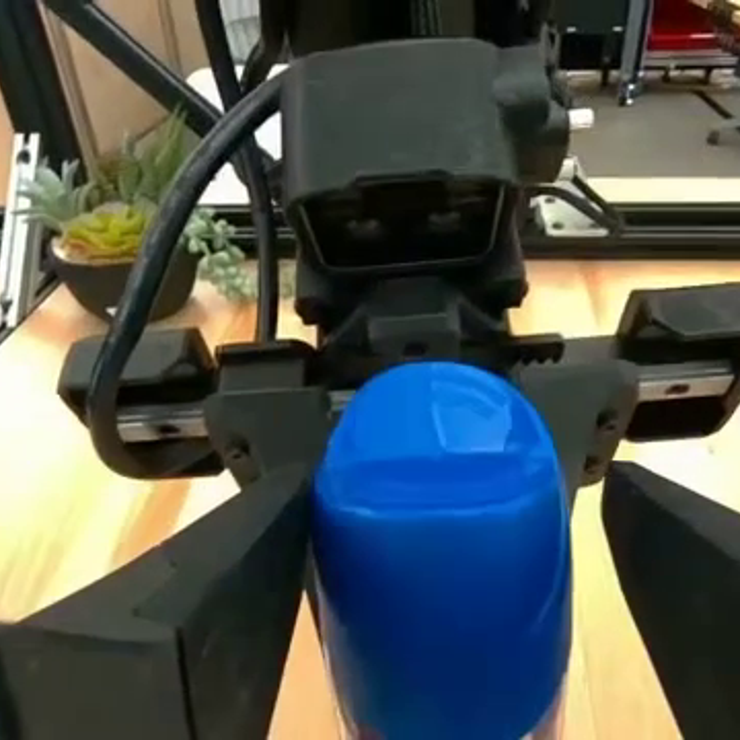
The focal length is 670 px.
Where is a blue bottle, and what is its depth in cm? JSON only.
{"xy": [440, 537], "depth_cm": 8.8}
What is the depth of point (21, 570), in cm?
30.4
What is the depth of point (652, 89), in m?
3.891
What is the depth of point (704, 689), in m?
0.078
